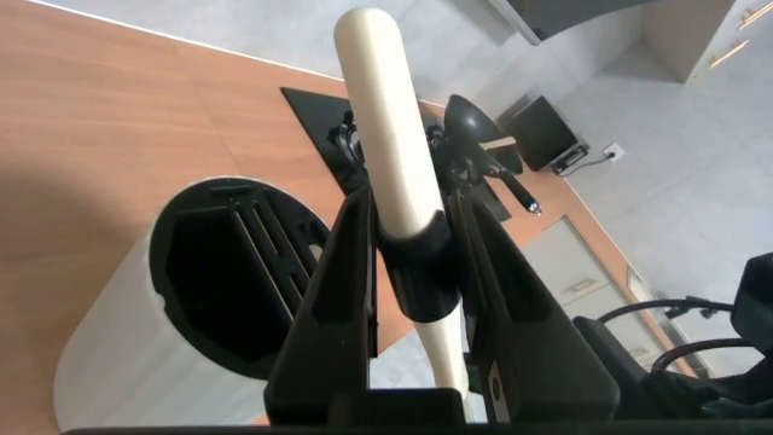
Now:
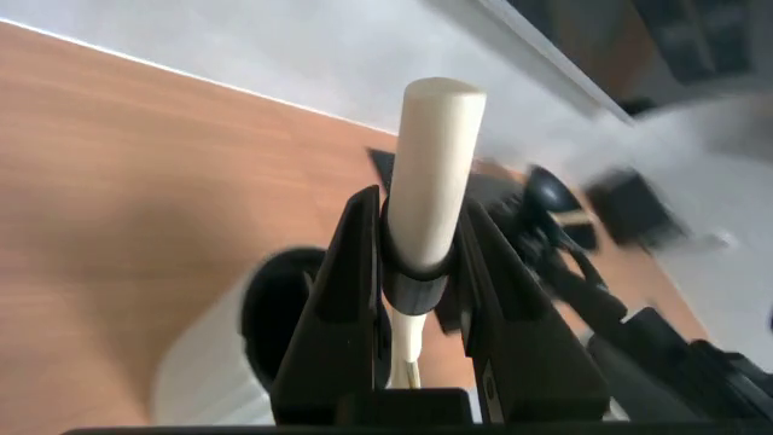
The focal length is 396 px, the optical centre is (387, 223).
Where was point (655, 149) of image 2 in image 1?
[556, 72]
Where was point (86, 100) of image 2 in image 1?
out of view
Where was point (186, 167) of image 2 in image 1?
[53, 115]
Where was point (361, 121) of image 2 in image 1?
[267, 57]
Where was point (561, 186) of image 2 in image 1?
[481, 115]
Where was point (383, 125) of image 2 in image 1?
[292, 60]
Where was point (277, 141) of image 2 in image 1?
[170, 82]
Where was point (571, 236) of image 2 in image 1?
[497, 159]
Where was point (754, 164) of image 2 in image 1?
[636, 81]
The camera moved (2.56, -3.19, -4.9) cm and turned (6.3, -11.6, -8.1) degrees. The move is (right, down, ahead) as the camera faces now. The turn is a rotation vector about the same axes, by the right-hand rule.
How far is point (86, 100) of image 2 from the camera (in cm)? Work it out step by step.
In image 1: out of view, so can't triangulate
Depth by eye ≈ 49.2 cm
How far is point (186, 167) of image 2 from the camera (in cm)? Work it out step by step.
In image 1: (53, 115)
Lens distortion: too large to triangulate
Depth by eye ≈ 53.8 cm
